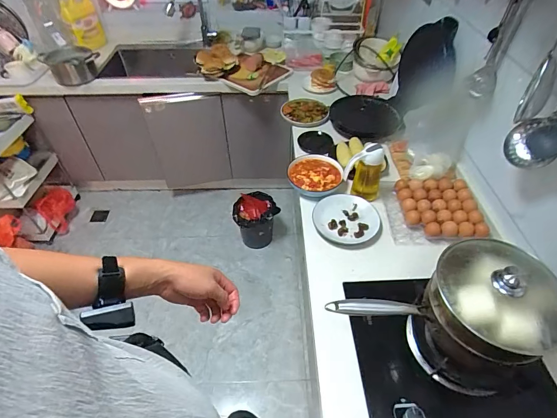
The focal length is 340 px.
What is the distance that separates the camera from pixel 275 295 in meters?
1.968

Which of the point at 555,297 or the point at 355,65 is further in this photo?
the point at 355,65

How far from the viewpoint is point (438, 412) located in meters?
0.710

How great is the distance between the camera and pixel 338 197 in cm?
115.0

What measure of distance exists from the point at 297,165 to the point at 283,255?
3.445 ft

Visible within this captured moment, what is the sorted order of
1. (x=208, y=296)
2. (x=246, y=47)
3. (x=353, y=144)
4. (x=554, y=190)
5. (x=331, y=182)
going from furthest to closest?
(x=246, y=47) > (x=353, y=144) > (x=331, y=182) > (x=554, y=190) > (x=208, y=296)

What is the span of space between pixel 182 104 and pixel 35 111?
0.952 meters

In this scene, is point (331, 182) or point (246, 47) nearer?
point (331, 182)

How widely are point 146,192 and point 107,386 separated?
2.612 metres

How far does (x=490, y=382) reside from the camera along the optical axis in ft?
2.287

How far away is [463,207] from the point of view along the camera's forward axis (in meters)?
1.086

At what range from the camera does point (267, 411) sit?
1.514m

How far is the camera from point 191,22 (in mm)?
2239

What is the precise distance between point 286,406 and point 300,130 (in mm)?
1261

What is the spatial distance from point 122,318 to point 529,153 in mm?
933

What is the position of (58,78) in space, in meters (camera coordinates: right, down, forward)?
(-1.236, -0.734, 1.898)

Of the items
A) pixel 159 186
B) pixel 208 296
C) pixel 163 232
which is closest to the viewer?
pixel 208 296

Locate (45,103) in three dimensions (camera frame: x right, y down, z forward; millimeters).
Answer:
(-1454, -655, 2108)

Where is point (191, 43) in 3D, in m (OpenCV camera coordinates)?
(-0.600, -1.142, 2.339)

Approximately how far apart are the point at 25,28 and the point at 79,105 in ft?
1.592

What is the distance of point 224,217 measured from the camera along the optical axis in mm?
2419

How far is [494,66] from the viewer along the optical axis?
101.9 centimetres

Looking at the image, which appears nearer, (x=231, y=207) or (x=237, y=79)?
(x=237, y=79)
